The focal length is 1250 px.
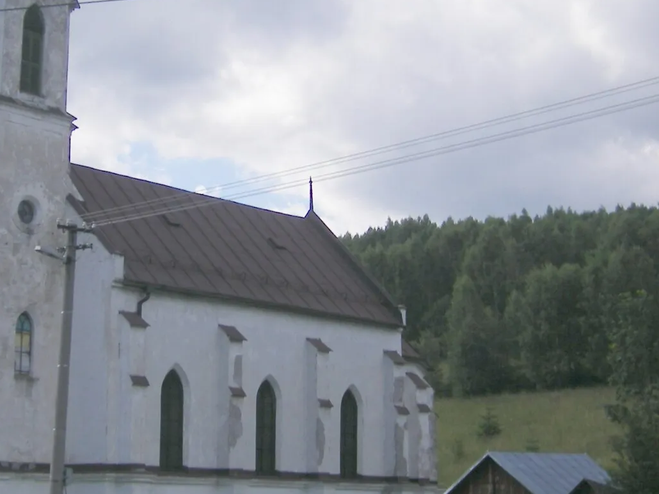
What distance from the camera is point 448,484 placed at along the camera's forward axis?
71816 mm

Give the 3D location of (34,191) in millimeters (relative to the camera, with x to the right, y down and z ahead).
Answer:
(-8717, -1628, 36502)

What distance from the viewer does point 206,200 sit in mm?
44275

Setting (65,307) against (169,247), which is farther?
(169,247)

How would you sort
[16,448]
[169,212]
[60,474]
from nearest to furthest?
[60,474], [16,448], [169,212]

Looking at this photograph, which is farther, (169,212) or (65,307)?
(169,212)

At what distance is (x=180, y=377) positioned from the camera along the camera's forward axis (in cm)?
3754

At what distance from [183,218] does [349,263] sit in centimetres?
849

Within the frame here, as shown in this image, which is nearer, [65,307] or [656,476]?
[65,307]

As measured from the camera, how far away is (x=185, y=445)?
1466 inches

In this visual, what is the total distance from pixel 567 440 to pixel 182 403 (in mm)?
46672

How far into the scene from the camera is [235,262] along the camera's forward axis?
41.6 m

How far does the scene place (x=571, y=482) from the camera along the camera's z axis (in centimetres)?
5626

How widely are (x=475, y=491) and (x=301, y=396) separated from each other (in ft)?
61.9

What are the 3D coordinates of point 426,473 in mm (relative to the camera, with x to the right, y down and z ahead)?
(3495, 8249, 46444)

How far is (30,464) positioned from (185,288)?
6959 millimetres

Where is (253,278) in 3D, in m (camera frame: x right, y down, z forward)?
(-2.54, 1.03, 41.68)

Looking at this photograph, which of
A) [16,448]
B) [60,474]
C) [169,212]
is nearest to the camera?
[60,474]

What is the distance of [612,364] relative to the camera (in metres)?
71.5

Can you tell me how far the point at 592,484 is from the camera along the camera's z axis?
50585 millimetres

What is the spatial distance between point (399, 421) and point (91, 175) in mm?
14296

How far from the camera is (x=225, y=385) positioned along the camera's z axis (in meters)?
38.4

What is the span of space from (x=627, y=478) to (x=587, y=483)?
14.2m
